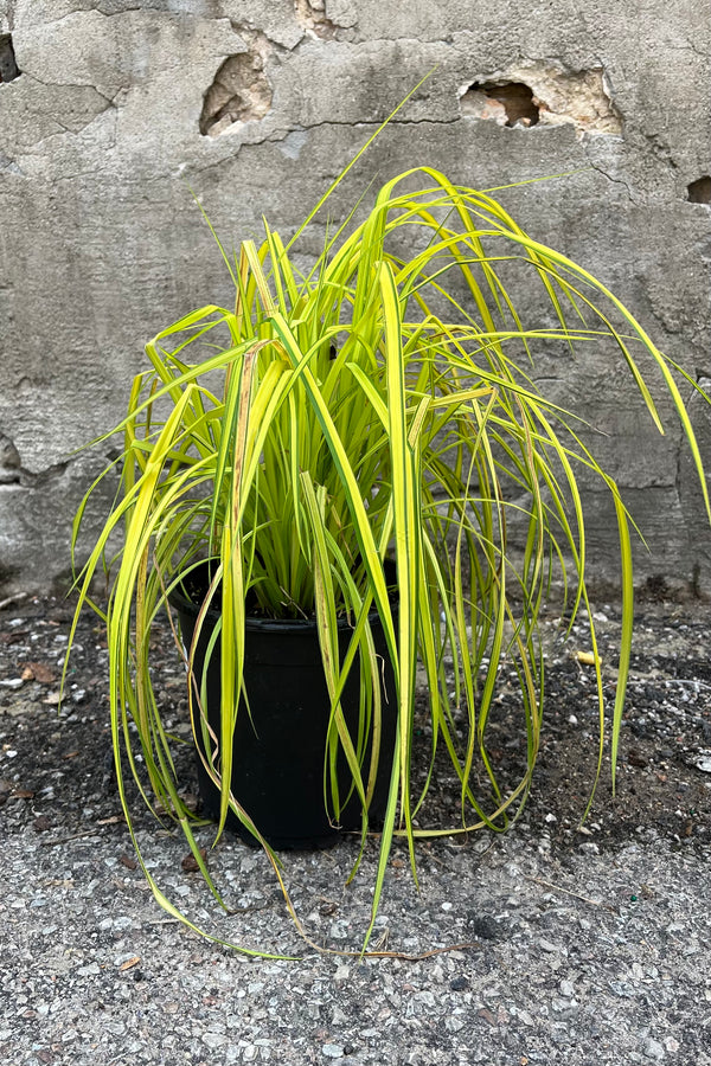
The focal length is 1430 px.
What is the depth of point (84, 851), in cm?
106.9
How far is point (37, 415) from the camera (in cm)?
139.5
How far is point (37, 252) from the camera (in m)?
1.355
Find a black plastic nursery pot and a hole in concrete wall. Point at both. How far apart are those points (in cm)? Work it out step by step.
Black plastic nursery pot: pixel (286, 727), depth ≈ 102.1 cm
Hole in concrete wall: pixel (544, 98), depth ≈ 132.1 cm
Offset in the image plane ≈ 58.5 cm
Depth offset = 132.1 − 102.1 = 30.0 cm
Total distance = √(offset in the image plane² + depth offset²) = √(58.5² + 30.0²) = 65.7 cm
